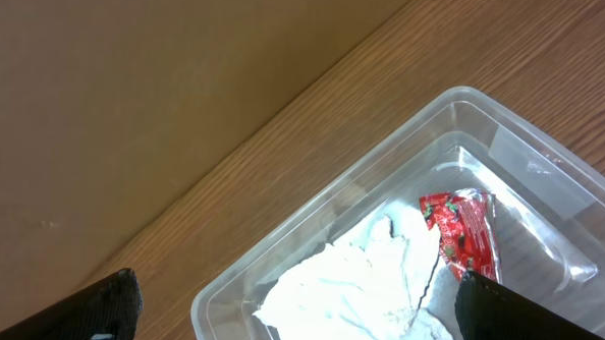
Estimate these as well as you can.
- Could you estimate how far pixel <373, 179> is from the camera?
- 34.0 cm
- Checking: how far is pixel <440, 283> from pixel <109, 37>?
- 37.5 cm
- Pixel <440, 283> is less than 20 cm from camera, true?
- nope
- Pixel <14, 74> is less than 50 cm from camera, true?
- yep
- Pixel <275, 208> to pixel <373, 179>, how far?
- 14.1 cm
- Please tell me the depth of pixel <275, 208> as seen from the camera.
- 42.3 cm
